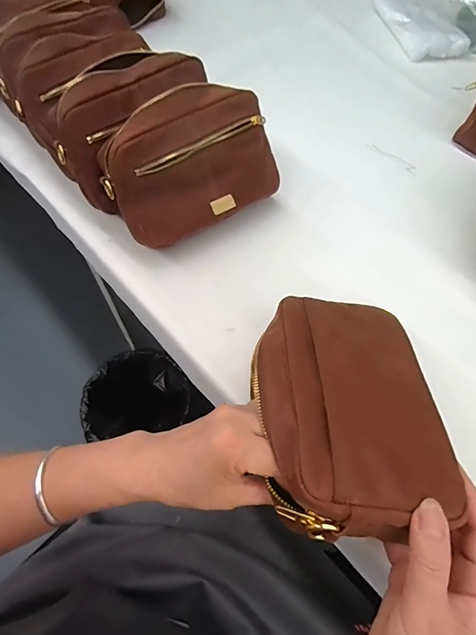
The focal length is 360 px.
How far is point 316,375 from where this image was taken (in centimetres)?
25.9

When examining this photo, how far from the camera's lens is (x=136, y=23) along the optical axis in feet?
2.301

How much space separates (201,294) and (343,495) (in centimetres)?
26.2

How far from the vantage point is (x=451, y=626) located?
19.2cm

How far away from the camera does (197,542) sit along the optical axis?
433mm

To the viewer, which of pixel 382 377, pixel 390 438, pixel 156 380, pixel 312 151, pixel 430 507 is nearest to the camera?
pixel 430 507

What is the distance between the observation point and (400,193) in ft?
1.656

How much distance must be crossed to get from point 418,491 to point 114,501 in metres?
0.205

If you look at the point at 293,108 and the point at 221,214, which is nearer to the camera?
the point at 221,214

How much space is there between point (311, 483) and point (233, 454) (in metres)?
0.050

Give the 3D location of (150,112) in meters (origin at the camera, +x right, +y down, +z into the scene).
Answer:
(-0.082, -0.193, 0.340)

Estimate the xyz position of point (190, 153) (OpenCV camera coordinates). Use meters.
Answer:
(-0.048, -0.166, 0.367)

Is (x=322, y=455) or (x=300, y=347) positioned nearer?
(x=322, y=455)

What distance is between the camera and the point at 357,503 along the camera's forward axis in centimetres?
21.3

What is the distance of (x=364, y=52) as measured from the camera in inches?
31.24

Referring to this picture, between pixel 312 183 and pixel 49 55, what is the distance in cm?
33.7

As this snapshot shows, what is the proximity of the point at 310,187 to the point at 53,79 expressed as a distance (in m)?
0.324

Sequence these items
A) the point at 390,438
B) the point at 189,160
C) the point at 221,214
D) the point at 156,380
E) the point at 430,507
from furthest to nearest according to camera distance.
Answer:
the point at 156,380, the point at 221,214, the point at 189,160, the point at 390,438, the point at 430,507

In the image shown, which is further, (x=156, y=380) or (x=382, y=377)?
(x=156, y=380)

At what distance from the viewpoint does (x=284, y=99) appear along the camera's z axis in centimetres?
54.3

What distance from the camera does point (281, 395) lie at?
0.247 meters

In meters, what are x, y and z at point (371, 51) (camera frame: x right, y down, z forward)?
(0.293, -0.581, 0.791)

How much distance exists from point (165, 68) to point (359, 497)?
45.1 cm
